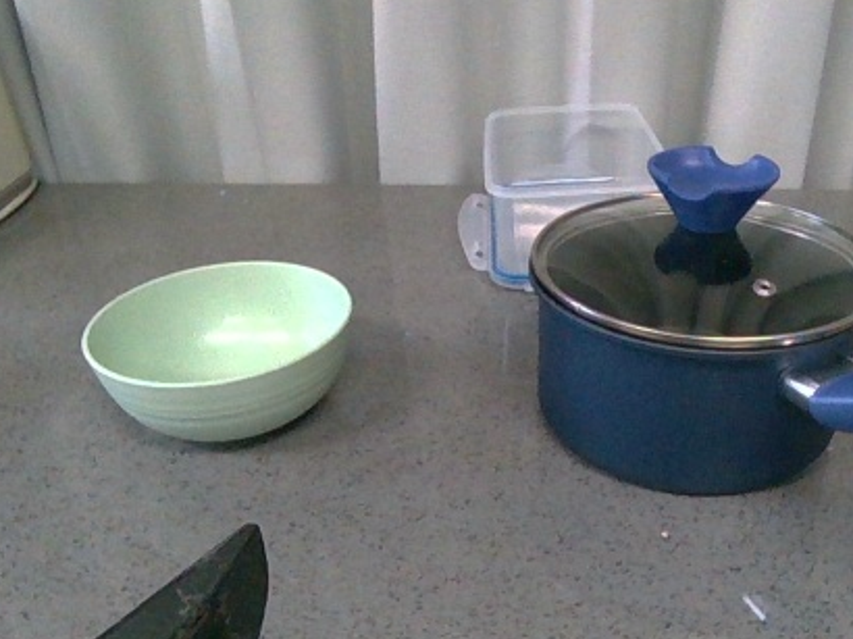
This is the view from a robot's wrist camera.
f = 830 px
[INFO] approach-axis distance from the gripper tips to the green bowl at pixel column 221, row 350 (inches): 13.7
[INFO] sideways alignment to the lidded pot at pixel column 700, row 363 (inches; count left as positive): -2.6
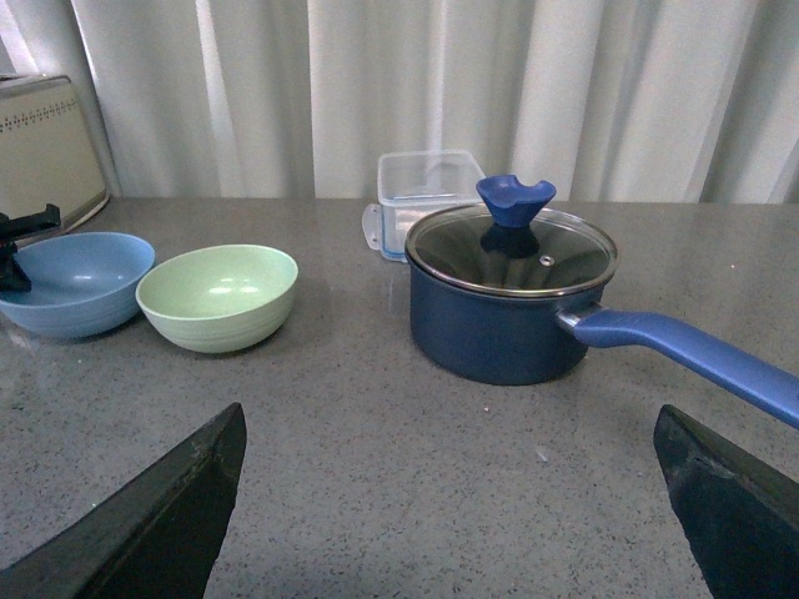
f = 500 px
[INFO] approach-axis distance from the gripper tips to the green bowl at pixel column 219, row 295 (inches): 13.8
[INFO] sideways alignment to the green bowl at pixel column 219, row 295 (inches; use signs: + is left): 7.4
